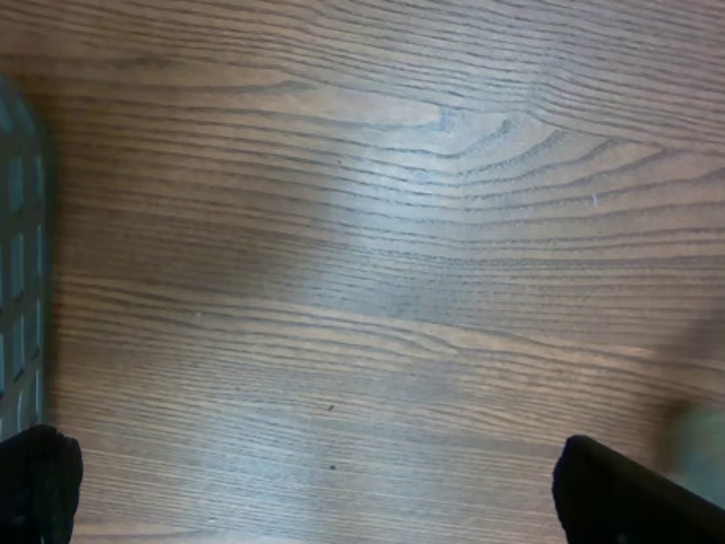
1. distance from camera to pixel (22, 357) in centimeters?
23.3 centimetres
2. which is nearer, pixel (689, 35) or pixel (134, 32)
Pixel (134, 32)
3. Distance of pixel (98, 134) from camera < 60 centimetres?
Yes
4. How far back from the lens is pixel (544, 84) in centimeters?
28.6 centimetres
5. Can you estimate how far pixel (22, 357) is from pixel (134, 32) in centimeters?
17.3 centimetres
